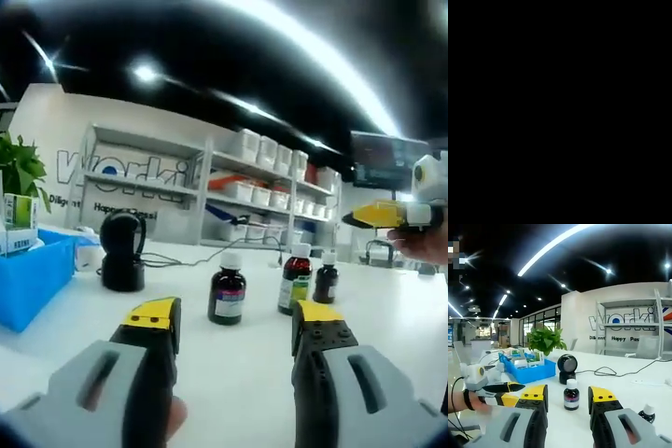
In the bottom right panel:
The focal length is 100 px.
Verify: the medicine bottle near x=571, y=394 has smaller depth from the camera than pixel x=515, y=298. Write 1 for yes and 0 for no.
1
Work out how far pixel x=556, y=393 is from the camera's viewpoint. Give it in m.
It's roughly 0.336 metres from the lens.
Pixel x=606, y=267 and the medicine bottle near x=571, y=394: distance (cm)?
Around 292.6 centimetres, point to point.
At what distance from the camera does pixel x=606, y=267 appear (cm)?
Estimated at 198.1 centimetres.
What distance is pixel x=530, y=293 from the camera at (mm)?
Estimated at 3909 millimetres.
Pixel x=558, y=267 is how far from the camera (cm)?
Close to 232.4 centimetres.
